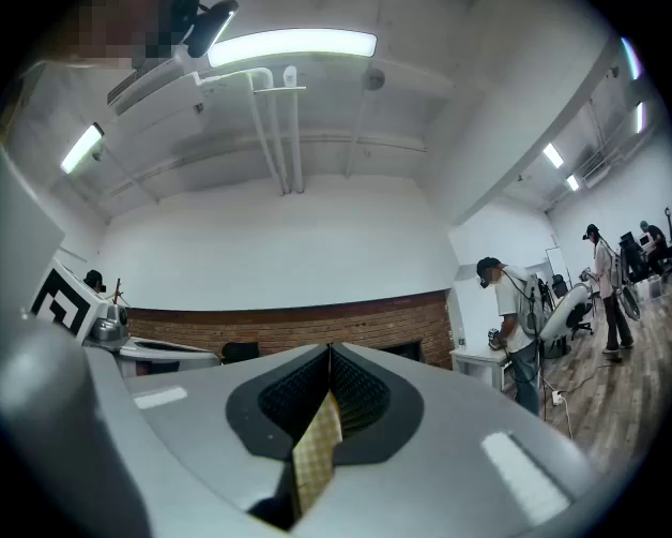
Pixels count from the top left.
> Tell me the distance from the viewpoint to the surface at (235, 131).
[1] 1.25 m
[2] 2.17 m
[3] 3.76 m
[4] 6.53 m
[1]
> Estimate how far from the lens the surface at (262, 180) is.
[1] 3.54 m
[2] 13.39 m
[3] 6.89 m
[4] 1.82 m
[4]
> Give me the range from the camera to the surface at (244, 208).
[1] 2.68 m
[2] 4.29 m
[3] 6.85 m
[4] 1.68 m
[4]
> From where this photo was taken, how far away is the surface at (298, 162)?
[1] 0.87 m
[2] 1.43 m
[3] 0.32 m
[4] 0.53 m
[2]
